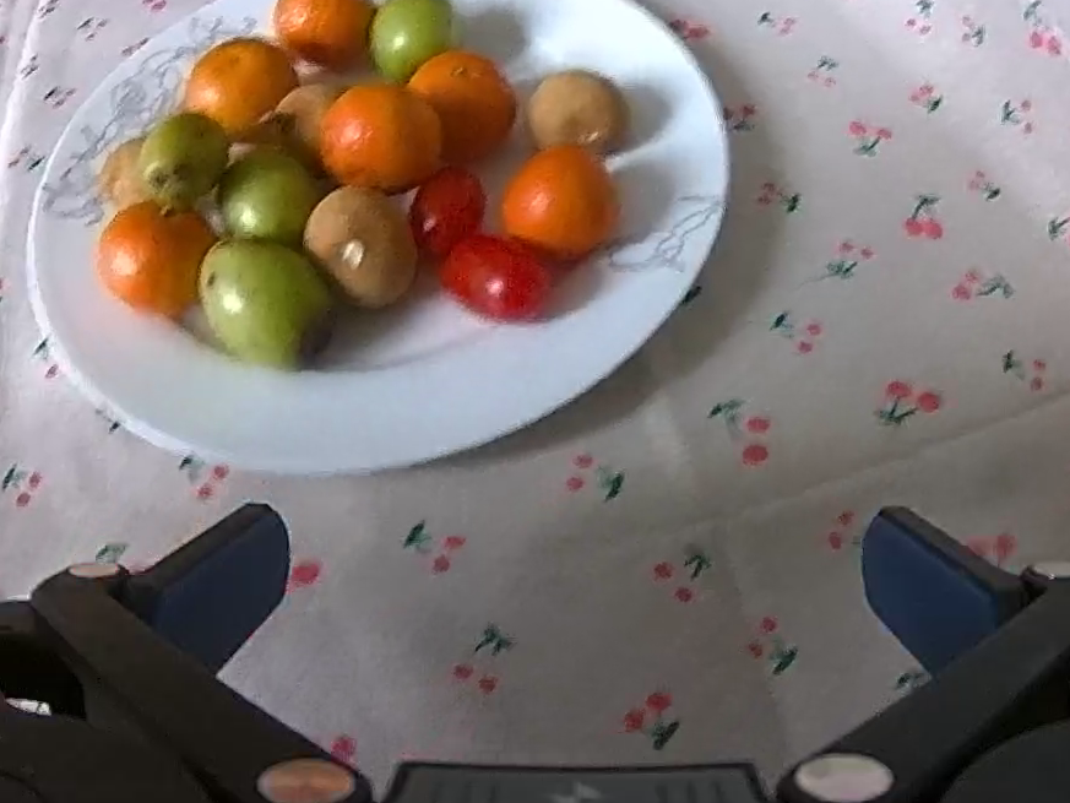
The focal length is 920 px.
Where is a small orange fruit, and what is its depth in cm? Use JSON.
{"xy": [561, 204], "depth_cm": 22.4}
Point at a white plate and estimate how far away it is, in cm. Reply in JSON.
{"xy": [418, 381], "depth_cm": 21.4}
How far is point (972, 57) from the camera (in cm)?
27.9
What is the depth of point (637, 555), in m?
0.195
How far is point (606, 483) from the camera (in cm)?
20.6
